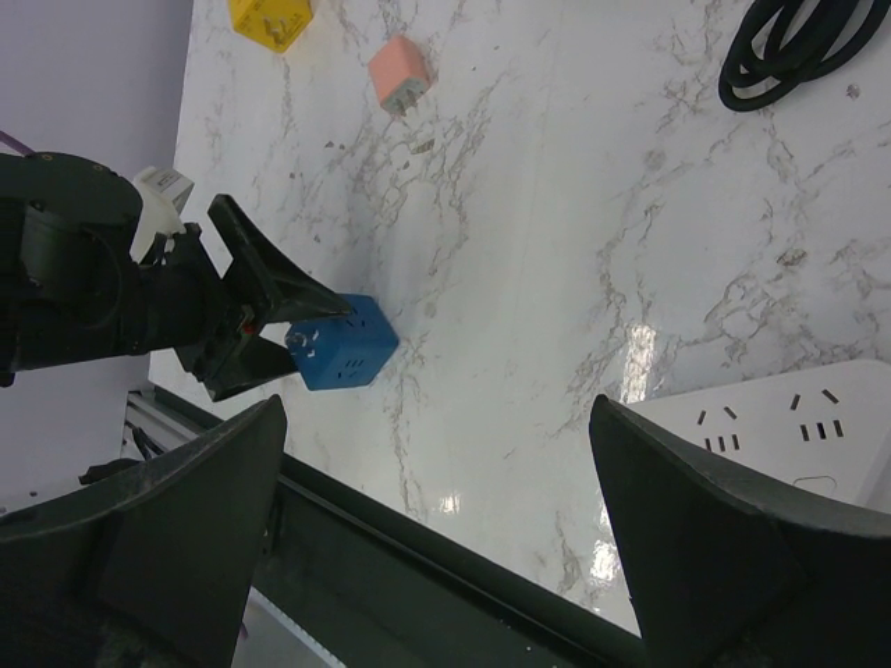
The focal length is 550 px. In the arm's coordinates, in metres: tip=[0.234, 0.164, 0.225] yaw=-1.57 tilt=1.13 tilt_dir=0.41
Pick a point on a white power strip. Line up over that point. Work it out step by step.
White power strip: pixel (812, 427)
Going straight down, the gripper lands at: (661, 401)
Offset right in the picture ≈ 0.067 m
Offset up in the picture ≈ -0.012 m
Picture right, in the arm's axes = (cos(yaw), sin(yaw)) = (cos(-1.57), sin(-1.57)) = (0.001, -1.000)
Picture up, in the arm's axes = (-sin(yaw), cos(yaw)) = (1.000, 0.001)
Move = offset right × picture right + offset up × picture up = 0.067 × (0.001, -1.000) + (-0.012) × (1.000, 0.001) = (-0.012, -0.067) m
New position = tip + move = (0.234, 0.164) + (-0.012, -0.067) = (0.222, 0.097) m
Distance to move = √((-0.012)² + (-0.067)²) = 0.068 m
Lined up to begin with (within 0.02 m)? 0.068 ≥ 0.02, so no
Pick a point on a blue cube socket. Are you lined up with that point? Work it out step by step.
Blue cube socket: pixel (338, 354)
Going straight down, the gripper lands at: (661, 401)
Offset right in the picture ≈ -0.228 m
Offset up in the picture ≈ 0.036 m
Picture right, in the arm's axes = (cos(yaw), sin(yaw)) = (cos(-1.57), sin(-1.57)) = (0.001, -1.000)
Picture up, in the arm's axes = (-sin(yaw), cos(yaw)) = (1.000, 0.001)
Move = offset right × picture right + offset up × picture up = -0.228 × (0.001, -1.000) + 0.036 × (1.000, 0.001) = (0.036, 0.228) m
New position = tip + move = (0.234, 0.164) + (0.036, 0.228) = (0.270, 0.392) m
Distance to move = √(0.036² + 0.228²) = 0.231 m
Lined up (within 0.02 m)? 0.231 ≥ 0.02, so no
